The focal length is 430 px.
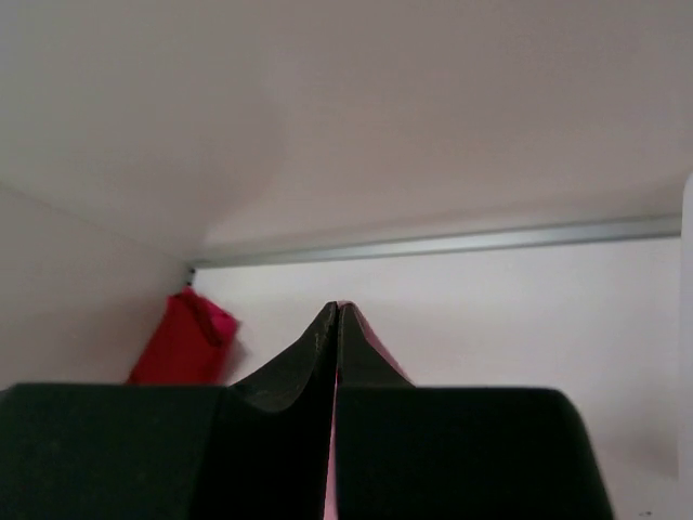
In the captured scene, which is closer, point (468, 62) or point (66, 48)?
point (468, 62)

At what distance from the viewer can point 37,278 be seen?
73.0cm

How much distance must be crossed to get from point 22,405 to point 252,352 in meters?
0.746

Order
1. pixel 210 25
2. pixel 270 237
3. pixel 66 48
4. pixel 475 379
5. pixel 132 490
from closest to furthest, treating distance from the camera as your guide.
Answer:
pixel 132 490
pixel 210 25
pixel 66 48
pixel 475 379
pixel 270 237

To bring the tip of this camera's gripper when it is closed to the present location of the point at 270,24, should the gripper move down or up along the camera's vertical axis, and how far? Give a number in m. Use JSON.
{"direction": "up", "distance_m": 0.186}

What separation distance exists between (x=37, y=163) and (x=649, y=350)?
801 millimetres

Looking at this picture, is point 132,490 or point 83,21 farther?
point 83,21

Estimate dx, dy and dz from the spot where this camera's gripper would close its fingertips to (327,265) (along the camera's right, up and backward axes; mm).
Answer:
(-43, 4, -575)

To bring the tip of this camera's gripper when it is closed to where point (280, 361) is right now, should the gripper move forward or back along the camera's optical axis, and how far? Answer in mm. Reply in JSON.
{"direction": "back", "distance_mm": 55}

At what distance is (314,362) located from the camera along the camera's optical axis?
9.2 cm

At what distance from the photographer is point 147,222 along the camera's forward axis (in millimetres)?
765

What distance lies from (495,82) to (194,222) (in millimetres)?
562

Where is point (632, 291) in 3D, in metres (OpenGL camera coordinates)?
(0.309, -0.039, -0.470)

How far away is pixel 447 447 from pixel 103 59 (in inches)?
17.41

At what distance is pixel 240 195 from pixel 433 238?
0.286 meters

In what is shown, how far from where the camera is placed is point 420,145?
0.428 metres

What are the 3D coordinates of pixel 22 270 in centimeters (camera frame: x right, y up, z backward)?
(-56.6, -2.3, -71.2)

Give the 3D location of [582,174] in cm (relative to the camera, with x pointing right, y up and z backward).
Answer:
(23.5, 8.5, -43.9)

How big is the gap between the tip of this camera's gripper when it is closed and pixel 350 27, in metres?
0.234

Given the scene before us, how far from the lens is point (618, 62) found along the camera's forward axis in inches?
11.74

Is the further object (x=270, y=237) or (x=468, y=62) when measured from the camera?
(x=270, y=237)

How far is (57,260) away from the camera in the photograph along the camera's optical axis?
2.486 ft

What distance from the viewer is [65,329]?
763 mm

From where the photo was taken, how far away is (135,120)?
17.67 inches

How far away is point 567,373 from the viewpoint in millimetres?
476

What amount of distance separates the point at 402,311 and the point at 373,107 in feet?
1.059

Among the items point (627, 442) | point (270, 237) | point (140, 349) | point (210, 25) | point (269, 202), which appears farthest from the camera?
point (140, 349)
